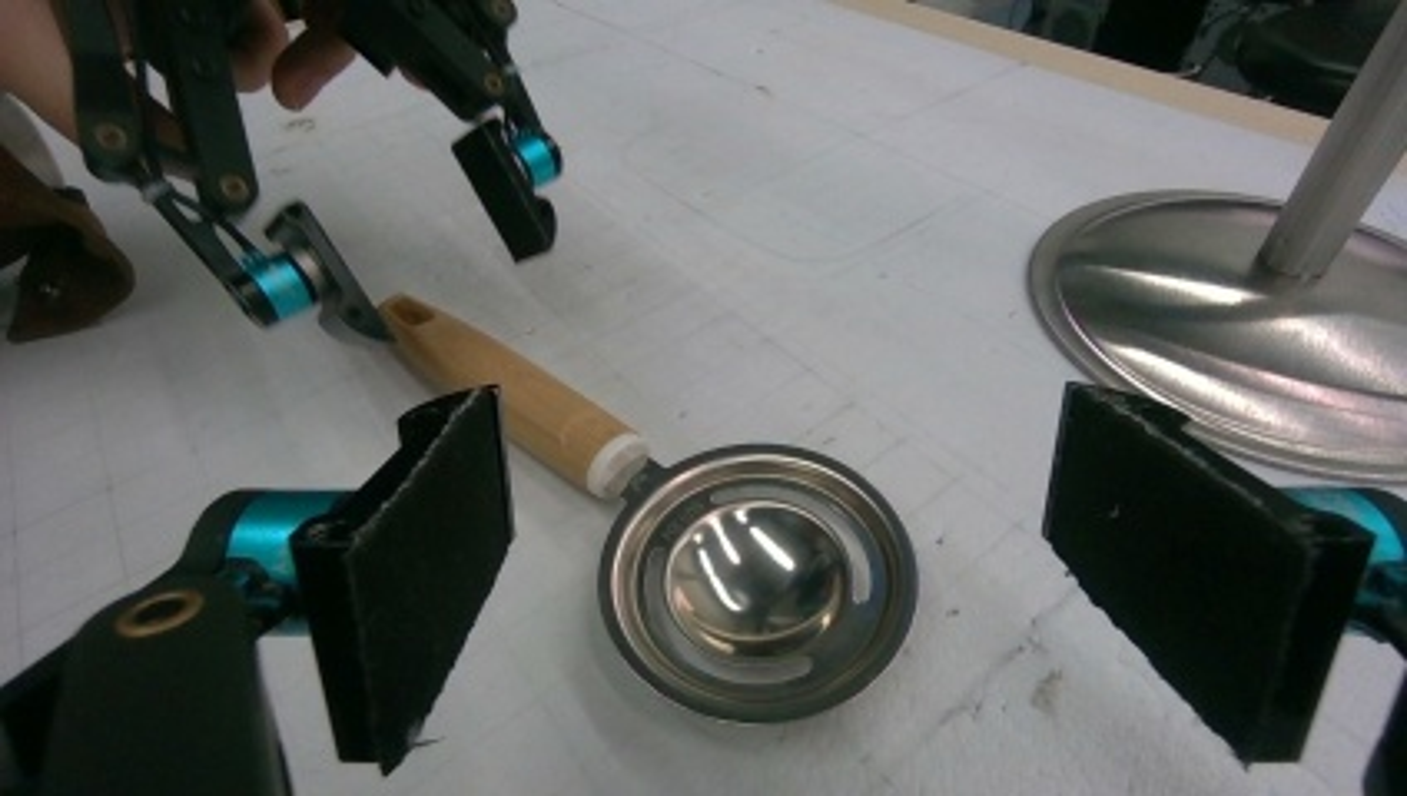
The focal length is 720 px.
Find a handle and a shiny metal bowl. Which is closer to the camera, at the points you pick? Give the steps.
Handle: pixel (565, 429), depth ≈ 19.0 cm
Shiny metal bowl: pixel (758, 575), depth ≈ 16.8 cm
Depths: 16.8 < 19.0
Closer: shiny metal bowl
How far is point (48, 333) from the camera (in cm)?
26.9
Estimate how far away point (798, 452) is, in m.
0.189
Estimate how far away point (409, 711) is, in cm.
7.1
